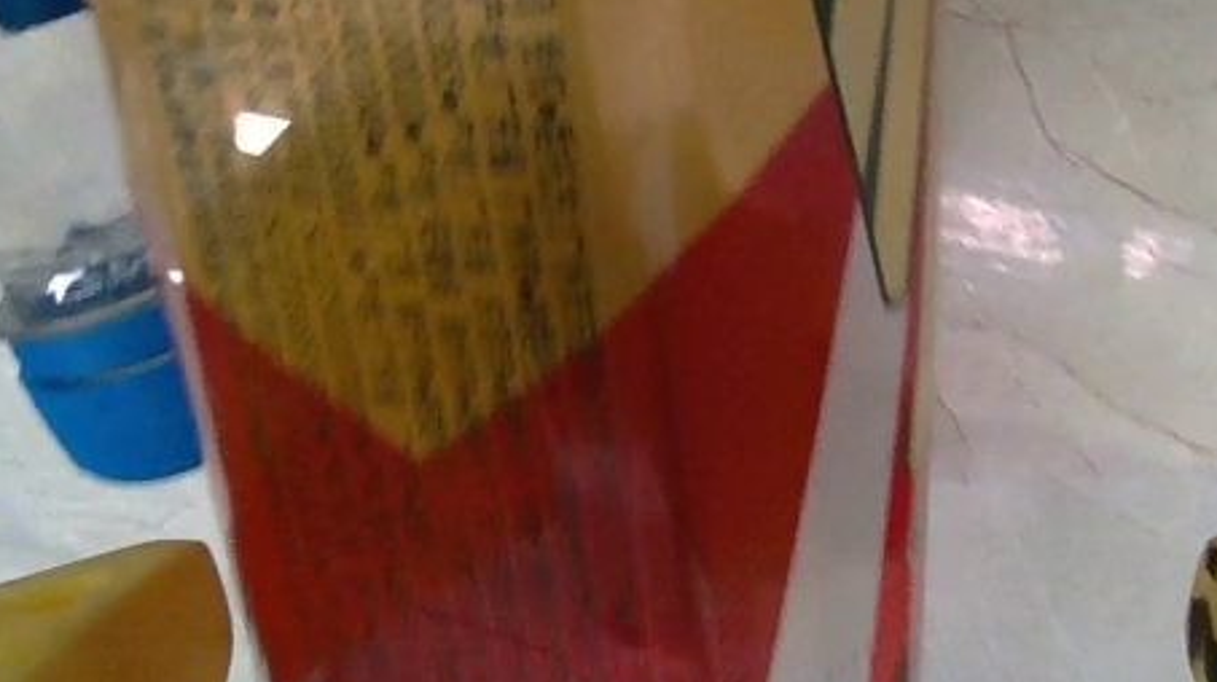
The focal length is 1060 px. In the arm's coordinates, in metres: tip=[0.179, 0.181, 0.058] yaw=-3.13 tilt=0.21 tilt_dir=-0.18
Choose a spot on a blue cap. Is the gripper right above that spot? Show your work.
Blue cap: pixel (100, 374)
Where the gripper would land: (705, 594)
Offset right in the picture ≈ -0.068 m
Offset up in the picture ≈ 0.008 m
Picture right, in the arm's axes = (cos(yaw), sin(yaw)) = (cos(-3.13), sin(-3.13)) = (-1.000, -0.012)
Picture up, in the arm's axes = (-sin(yaw), cos(yaw)) = (0.012, -1.000)
Move = offset right * picture right + offset up * picture up = -0.068 * (-1.000, -0.012) + 0.008 * (0.012, -1.000) = (0.068, -0.007) m
Goal = tip + move = (0.179, 0.181) + (0.068, -0.007) = (0.247, 0.174) m
Length of the move = sqrt(0.068^2 + (-0.007)^2) = 0.068 m
Lined up (within 0.02 m)? 0.068 >= 0.02, so no
